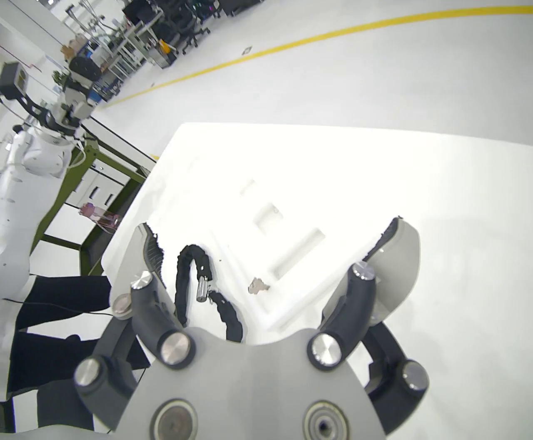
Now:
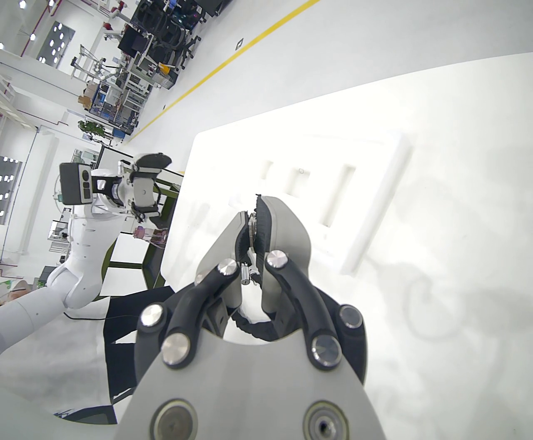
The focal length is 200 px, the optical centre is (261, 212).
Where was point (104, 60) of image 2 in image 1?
[102, 18]
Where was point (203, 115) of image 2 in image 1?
[193, 105]
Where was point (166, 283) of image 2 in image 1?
[104, 273]
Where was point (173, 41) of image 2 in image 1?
[181, 23]
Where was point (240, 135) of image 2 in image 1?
[231, 138]
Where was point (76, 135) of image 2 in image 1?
[47, 85]
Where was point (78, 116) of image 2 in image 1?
[55, 65]
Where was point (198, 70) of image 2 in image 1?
[199, 61]
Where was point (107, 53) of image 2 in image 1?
[109, 12]
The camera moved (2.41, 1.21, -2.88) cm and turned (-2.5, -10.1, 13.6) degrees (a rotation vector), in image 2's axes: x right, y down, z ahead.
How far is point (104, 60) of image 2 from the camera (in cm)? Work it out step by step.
Same point in image 1: (102, 18)
Lens distortion: too large to triangulate
Depth ≈ 446.0 cm
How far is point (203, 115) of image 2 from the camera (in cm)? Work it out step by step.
Same point in image 1: (193, 105)
Lens distortion: small
Corrected for the turn = (193, 105) rotated by (2.5, 10.1, -13.6) degrees = (206, 114)
Disparity in x = 206 - 203 = 3 px, too small to triangulate
Depth ≈ 244.7 cm
